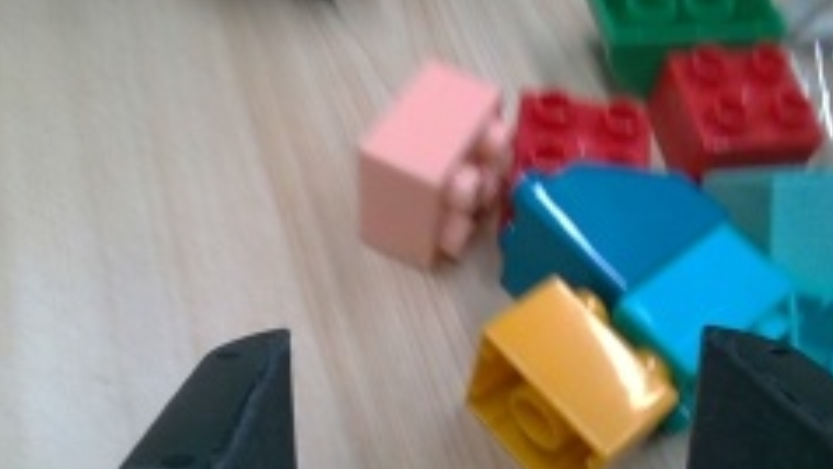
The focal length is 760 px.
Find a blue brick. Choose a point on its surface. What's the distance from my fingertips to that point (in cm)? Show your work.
Where the fingertips would meet: at (489, 373), depth ≈ 11.2 cm
Blue brick: at (607, 218), depth ≈ 15.0 cm
Forward = object depth - fingertip depth = 15.0 - 11.2 = 3.8 cm
Right of the fingertips ≈ 2.6 cm
Down from the fingertips ≈ -2.8 cm
Distance = √(forward² + right² + down²) = √(3.8² + 2.6² + (-2.8)²) = 5.4 cm
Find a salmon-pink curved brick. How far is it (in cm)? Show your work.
Position in the image: (432, 148)
Opposite edges: (387, 254), (475, 78)
Apparent size = √((475 - 387)² + (254 - 78)²) = 197 px
True size ≈ 4.3 cm
Depth = focal length × true size / apparent size = 760 × 4.3 / 197 = 16.6 cm
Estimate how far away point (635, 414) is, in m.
0.131
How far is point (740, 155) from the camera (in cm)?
18.2
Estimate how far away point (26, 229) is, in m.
0.175
